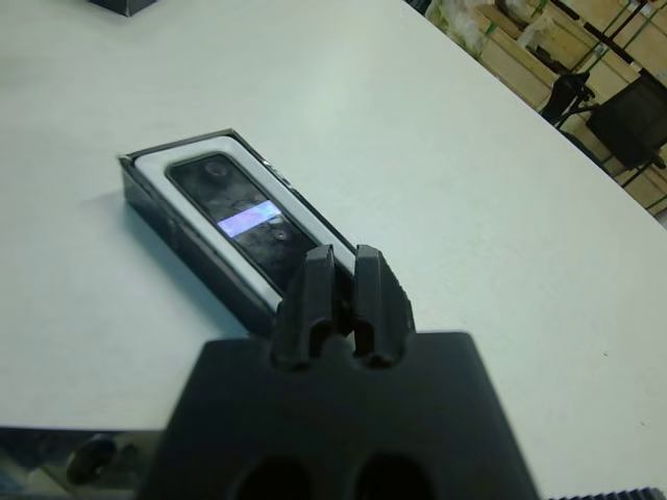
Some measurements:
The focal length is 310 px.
Operator: Can you estimate how far the spot at pixel 104,83 is from the spot at pixel 571,224? (in meters) Return JSON.
Robot: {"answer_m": 0.376}
Operator: What distance is the spot at pixel 571,224 from the camera at? (in meters) Return JSON.
Robot: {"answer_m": 0.302}
Operator: How much distance lies between the spot at pixel 617,398 and the spot at pixel 552,472, point to point? (in meters) Return JSON.
Robot: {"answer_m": 0.089}
Operator: Calculate the distance from the spot at pixel 255,202 to the spot at pixel 562,68. (in meters) Return JSON.
Robot: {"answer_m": 3.009}
